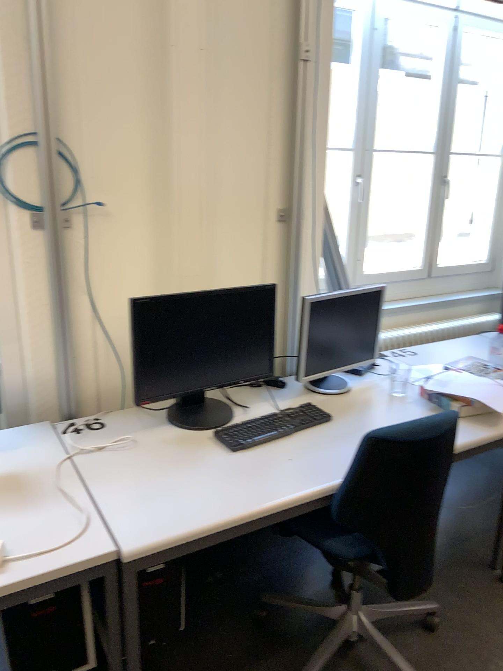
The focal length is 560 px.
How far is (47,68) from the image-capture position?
5.70 ft

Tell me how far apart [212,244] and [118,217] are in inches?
15.3

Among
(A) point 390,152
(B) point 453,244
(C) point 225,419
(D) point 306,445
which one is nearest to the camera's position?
(D) point 306,445

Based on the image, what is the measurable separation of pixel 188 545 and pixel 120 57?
1.57 meters

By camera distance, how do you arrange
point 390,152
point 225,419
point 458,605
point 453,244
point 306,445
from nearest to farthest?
point 306,445 < point 225,419 < point 458,605 < point 390,152 < point 453,244

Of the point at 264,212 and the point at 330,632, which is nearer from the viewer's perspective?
the point at 330,632

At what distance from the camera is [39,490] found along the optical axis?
155cm

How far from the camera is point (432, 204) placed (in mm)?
3514

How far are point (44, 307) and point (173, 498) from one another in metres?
0.84

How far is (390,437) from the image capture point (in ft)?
4.92

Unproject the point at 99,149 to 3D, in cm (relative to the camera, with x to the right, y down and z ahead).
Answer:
(-52, -62, 193)

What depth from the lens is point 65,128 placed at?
1851 millimetres

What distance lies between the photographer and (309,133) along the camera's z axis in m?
2.29

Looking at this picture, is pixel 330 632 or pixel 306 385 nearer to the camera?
pixel 330 632

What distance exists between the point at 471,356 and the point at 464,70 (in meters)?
2.11

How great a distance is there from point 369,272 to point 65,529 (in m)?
2.47

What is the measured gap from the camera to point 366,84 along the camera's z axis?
3064 mm

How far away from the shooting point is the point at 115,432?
1.89 metres

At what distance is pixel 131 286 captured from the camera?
2.13 meters

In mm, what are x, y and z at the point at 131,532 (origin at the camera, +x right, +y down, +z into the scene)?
(-295, 504, 1376)

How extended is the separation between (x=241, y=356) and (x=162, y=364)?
12.3 inches

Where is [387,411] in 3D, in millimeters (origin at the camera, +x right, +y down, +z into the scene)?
(521, 317, 2115)
